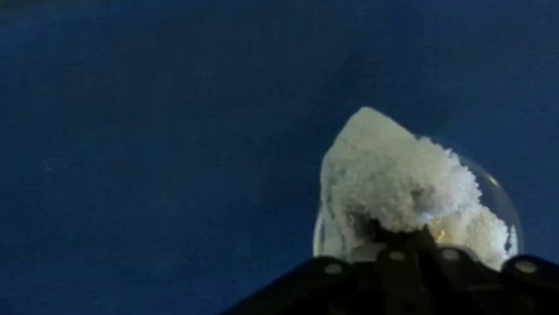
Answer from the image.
[INFO] the surface at (200, 161) observed depth: 276 millimeters
[INFO] the surface at (305, 196) depth estimate: 270 millimeters
[INFO] the surface at (200, 161)–the surface at (21, 214) distance: 115 millimeters
